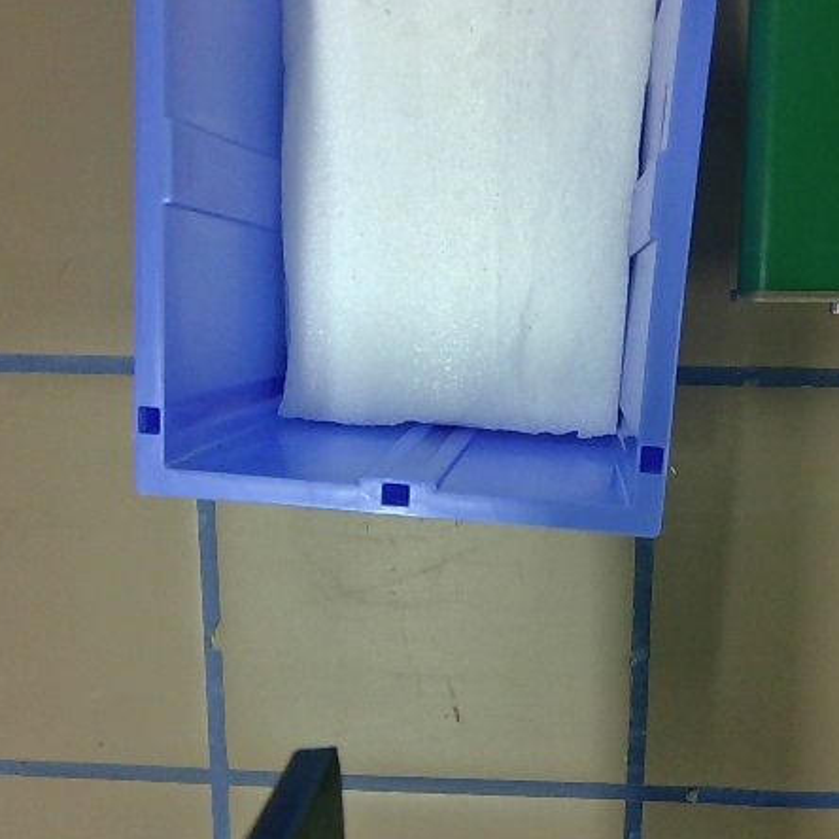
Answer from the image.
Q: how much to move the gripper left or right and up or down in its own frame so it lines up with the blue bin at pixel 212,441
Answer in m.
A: Left 0.148m; up 0.039m.
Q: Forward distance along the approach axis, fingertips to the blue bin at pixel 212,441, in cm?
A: 20.9cm.
